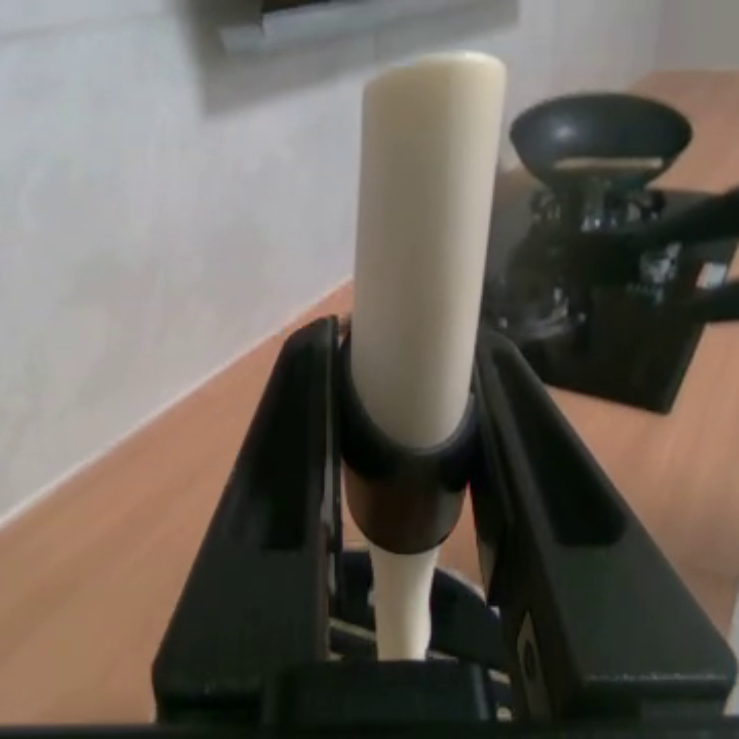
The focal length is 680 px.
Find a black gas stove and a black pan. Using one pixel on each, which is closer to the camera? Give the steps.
Black gas stove: at (608, 347), depth ~ 78.0 cm
Black pan: at (581, 130), depth ~ 105.4 cm
Compare the depths: 78.0 < 105.4
Closer: black gas stove
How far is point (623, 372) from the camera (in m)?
0.73
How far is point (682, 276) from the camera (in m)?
0.88
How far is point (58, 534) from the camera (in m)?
0.57
